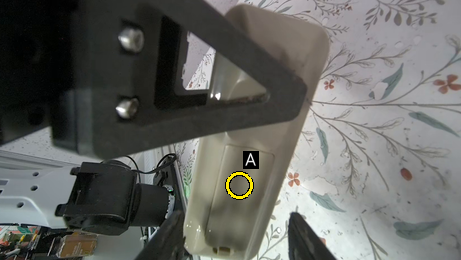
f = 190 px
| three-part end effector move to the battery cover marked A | 0.1 in to the right; 0.7 in up; 0.2 in forward. |
